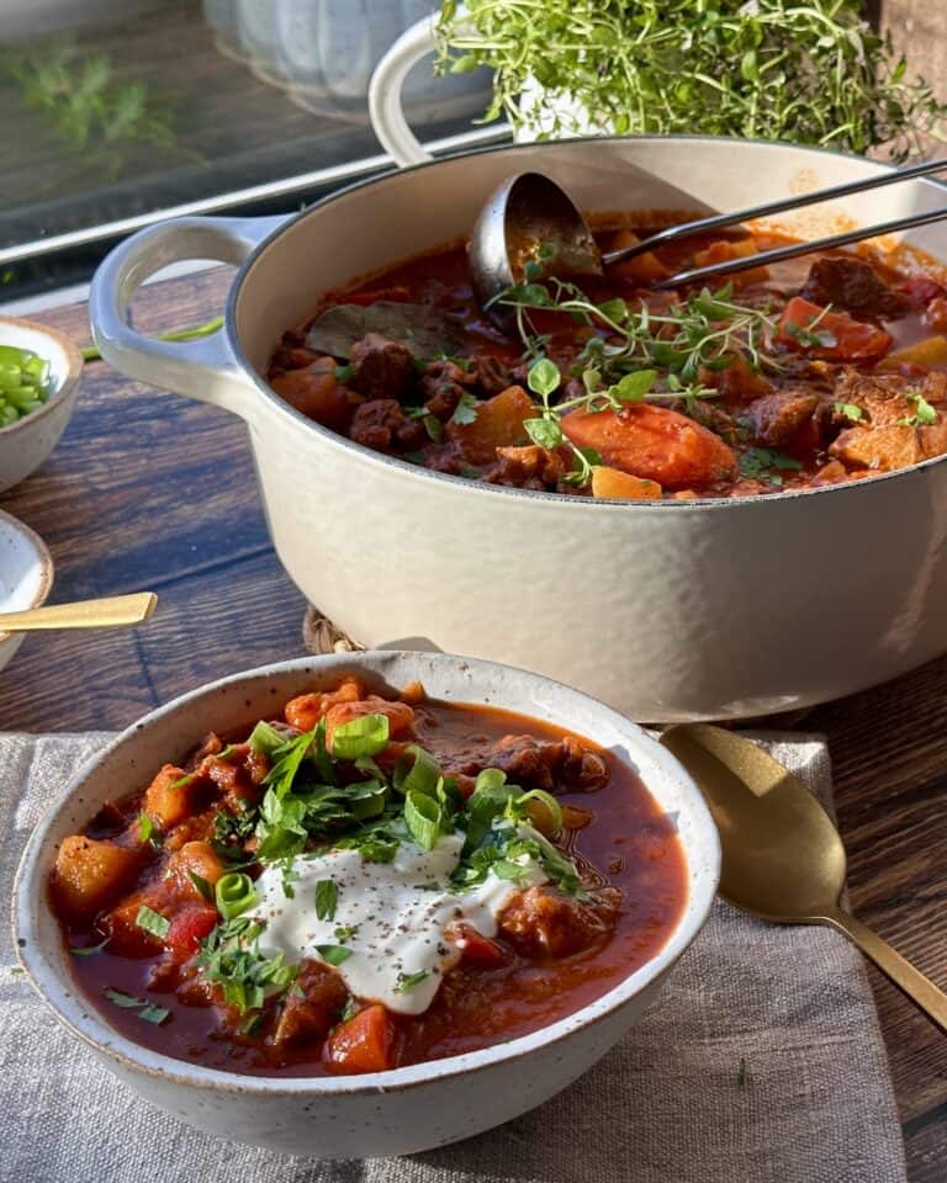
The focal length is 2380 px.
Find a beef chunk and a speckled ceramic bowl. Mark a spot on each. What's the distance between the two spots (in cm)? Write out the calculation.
Beef chunk: pixel (538, 763), depth ≈ 58.2 cm
Speckled ceramic bowl: pixel (398, 1091), depth ≈ 49.8 cm
Difference across the image ≈ 7.0 cm
Depth difference = 58.2 - 49.8 = 8.4 cm
Total distance = √(difference across the image² + depth difference²) = √(7.0² + 8.4²) = 10.9 cm
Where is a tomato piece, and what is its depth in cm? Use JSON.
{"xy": [652, 445], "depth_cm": 71.7}
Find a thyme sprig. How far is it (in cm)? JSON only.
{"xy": [633, 354], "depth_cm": 79.2}
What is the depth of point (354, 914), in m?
0.534
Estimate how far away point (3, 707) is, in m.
0.730
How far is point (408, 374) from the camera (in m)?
0.783
